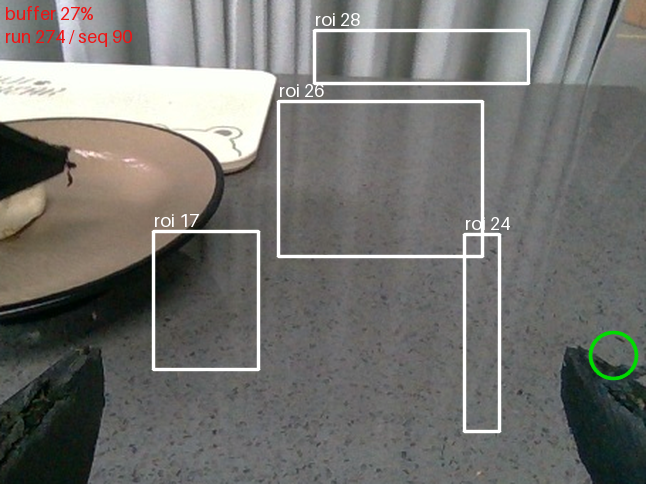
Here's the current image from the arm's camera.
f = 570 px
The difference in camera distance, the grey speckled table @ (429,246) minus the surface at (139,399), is 13.0 cm.
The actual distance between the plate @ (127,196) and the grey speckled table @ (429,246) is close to 19.2 cm.
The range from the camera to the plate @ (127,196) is 34.1 cm.
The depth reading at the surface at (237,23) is 67.2 cm.
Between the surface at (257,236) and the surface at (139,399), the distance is 15.0 cm.
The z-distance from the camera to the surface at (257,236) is 36.3 cm.
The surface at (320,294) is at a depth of 31.1 cm.
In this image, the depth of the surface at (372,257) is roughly 34.9 cm.
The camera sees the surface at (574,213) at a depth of 41.8 cm.
